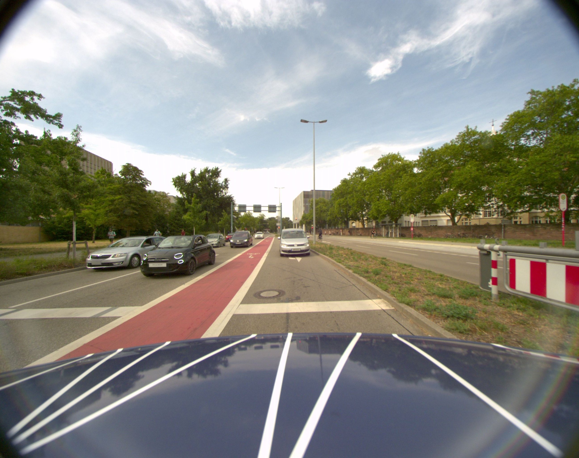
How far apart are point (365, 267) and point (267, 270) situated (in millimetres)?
3978

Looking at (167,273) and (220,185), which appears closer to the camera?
(167,273)

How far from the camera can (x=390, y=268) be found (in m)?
7.37

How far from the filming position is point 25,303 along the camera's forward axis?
5.22 metres

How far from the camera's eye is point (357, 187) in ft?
165

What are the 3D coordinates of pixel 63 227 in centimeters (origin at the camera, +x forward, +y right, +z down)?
(2739, -3053, -55)

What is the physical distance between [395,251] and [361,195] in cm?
3363

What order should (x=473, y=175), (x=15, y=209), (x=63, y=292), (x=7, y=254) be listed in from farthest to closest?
(x=473, y=175), (x=7, y=254), (x=15, y=209), (x=63, y=292)

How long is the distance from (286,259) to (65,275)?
9.60m

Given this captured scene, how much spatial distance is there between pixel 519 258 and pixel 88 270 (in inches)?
835

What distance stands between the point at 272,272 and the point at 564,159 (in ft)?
106

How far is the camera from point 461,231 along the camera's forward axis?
33604mm

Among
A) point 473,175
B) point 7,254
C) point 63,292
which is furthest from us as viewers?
point 473,175

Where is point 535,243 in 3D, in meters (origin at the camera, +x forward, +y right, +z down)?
(16.27, 19.55, 0.96)

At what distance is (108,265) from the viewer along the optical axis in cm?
847

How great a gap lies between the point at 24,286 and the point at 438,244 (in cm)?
2698

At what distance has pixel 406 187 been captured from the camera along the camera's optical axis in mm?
34534

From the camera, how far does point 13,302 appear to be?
209 inches

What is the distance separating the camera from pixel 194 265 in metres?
7.81

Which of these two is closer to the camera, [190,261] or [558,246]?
[190,261]

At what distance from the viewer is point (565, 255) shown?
1112 centimetres

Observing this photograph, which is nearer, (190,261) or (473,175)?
(190,261)

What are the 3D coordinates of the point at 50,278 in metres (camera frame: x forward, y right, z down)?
(7.88, -9.32, 1.81)
